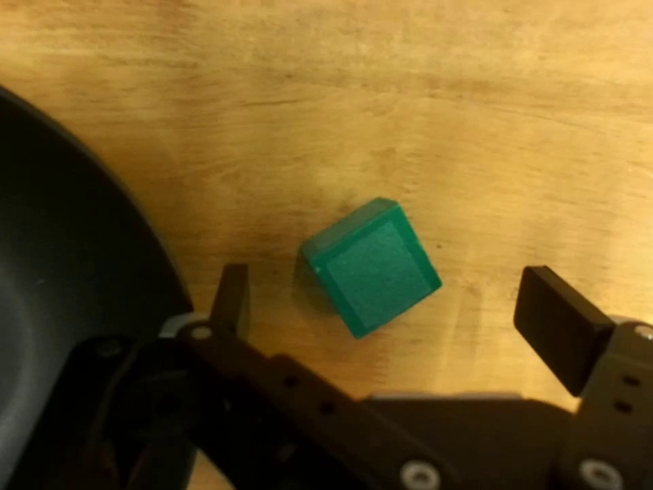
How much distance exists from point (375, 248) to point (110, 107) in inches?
4.01

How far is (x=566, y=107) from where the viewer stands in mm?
197

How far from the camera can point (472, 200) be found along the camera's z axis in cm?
19.5

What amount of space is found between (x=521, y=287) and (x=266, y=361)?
10.1 centimetres

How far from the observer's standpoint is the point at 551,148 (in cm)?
19.8

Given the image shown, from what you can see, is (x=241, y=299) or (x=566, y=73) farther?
(x=566, y=73)

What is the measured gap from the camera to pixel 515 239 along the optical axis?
0.657 feet

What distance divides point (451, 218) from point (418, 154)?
2.8cm

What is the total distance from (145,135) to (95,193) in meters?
0.04

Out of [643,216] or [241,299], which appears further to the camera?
[643,216]

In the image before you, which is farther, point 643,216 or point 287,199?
point 643,216

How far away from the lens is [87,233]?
147mm

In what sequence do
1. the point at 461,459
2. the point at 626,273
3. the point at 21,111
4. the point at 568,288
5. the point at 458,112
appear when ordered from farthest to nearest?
the point at 626,273
the point at 458,112
the point at 568,288
the point at 21,111
the point at 461,459

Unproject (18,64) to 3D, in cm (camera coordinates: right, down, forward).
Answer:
(-10.2, -6.0, 15.9)

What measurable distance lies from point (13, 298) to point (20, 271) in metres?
0.01

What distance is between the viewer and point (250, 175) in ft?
0.58

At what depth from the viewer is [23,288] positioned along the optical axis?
0.16 meters

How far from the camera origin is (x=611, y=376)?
0.10 m

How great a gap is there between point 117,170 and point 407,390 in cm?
13.8

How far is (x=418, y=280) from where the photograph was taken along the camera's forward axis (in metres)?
0.17

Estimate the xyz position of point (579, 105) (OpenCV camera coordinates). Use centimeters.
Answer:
(9.6, -5.3, 19.8)

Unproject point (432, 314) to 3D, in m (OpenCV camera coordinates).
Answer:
(0.041, 0.027, 0.198)

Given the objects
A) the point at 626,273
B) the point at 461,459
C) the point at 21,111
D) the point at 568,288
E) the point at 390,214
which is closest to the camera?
the point at 461,459
